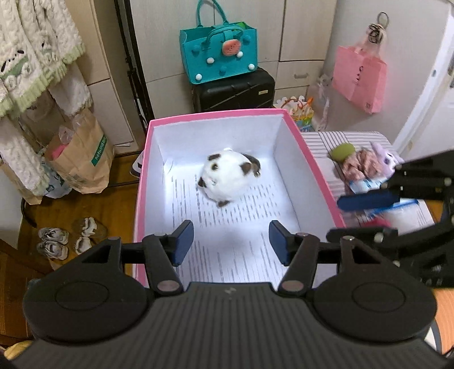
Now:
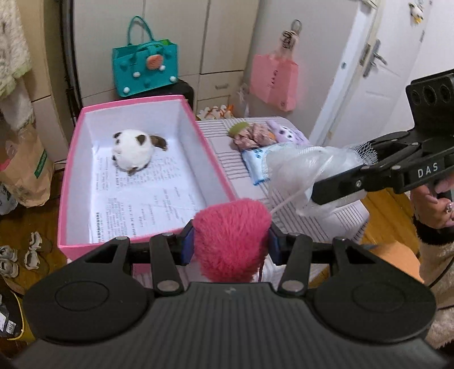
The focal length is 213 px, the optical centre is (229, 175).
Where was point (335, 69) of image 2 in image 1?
[426, 76]
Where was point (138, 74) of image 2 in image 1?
[212, 60]
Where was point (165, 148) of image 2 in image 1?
[258, 172]
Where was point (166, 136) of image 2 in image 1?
[260, 155]
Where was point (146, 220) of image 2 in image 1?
[237, 275]
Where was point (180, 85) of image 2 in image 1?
[260, 74]
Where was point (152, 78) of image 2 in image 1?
[228, 65]
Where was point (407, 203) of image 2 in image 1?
out of view
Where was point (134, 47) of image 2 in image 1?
[205, 29]
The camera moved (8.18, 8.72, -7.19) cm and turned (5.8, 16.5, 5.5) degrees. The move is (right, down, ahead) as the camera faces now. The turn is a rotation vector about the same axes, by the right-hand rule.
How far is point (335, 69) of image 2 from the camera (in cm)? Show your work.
Match in image 1: (426, 76)
Lens distortion: too large to triangulate
Depth by eye ≈ 78.8 cm
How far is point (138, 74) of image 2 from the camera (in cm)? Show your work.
Match in image 1: (212, 60)
Lens distortion: too large to triangulate
Depth by eye ≈ 77.5 cm
